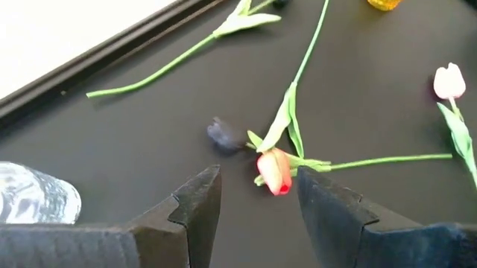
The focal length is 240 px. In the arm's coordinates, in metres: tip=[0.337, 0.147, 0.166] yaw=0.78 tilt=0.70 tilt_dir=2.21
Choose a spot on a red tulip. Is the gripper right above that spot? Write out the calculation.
Red tulip: pixel (275, 171)
Going straight down, the gripper lands at: (232, 204)
Error right in the image ≈ 0.041 m
Error up in the image ≈ 0.031 m
Image right, in the arm's axes = (cos(yaw), sin(yaw)) = (cos(0.78), sin(0.78)) = (0.711, 0.703)
Image up, in the arm's axes = (-sin(yaw), cos(yaw)) = (-0.703, 0.711)
Move = error right · image right + error up · image up = 0.041 · (0.711, 0.703) + 0.031 · (-0.703, 0.711) = (0.007, 0.051) m
Target = tip + move = (0.337, 0.147) + (0.007, 0.051) = (0.344, 0.198) m
Distance to move = √(0.007² + 0.051²) = 0.051 m
Lined up (within 0.02 m)? 0.051 ≥ 0.02, so no
